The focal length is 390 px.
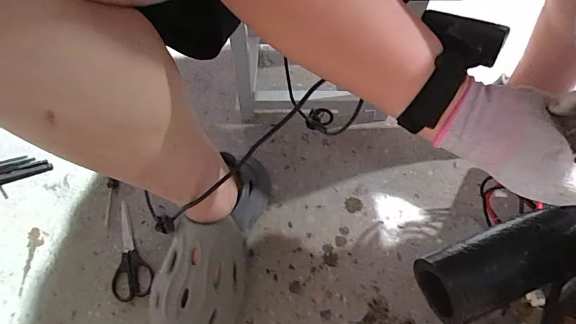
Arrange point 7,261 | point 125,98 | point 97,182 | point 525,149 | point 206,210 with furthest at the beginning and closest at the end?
1. point 97,182
2. point 7,261
3. point 206,210
4. point 125,98
5. point 525,149

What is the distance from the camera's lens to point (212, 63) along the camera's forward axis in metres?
0.773

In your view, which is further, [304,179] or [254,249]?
[304,179]

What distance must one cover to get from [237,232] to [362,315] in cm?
21.5

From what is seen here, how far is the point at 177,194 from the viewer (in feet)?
1.456

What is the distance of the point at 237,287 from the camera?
0.526 meters

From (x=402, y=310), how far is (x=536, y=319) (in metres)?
0.161

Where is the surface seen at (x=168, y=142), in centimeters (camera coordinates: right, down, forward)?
(-11.2, -1.9, 36.3)

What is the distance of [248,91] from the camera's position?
2.232 ft

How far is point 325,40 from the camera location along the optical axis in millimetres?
293

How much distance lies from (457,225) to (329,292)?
23.2 centimetres

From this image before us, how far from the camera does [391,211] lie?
25.25 inches

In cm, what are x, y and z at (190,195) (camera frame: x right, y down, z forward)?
(-11.5, 4.0, 45.6)

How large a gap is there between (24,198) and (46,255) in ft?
0.336

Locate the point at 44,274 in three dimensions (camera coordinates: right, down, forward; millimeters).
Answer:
(-356, 164, 564)

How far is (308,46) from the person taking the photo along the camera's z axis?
0.971ft

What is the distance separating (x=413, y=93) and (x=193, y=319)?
382 millimetres

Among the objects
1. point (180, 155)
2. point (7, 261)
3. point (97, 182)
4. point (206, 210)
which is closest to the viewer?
point (180, 155)

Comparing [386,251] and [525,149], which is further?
[386,251]

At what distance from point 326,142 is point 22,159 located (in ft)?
1.710

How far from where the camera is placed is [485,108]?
0.979ft

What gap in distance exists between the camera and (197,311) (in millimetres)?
491
